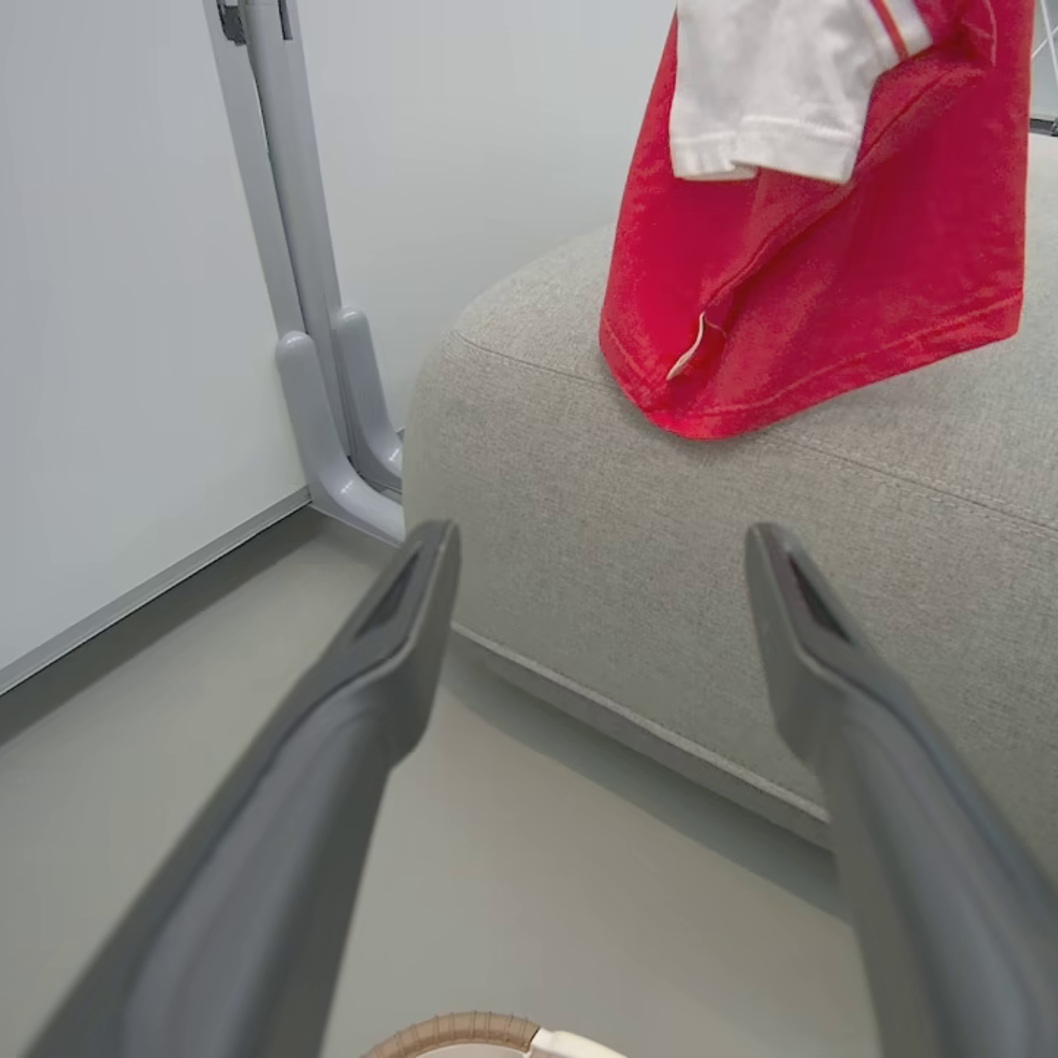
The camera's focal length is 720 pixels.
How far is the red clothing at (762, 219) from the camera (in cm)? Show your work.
Physical size ≈ 19.4 cm
Endpoints: (619, 219), (1023, 219)
Apparent size = 1023 − 619 = 404 px
Depth = focal length × physical size ÷ apparent size = 720 × 19.4 ÷ 404 = 34.6 cm
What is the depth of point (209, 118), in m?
0.53
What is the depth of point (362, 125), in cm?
65.4
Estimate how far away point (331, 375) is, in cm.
71.4
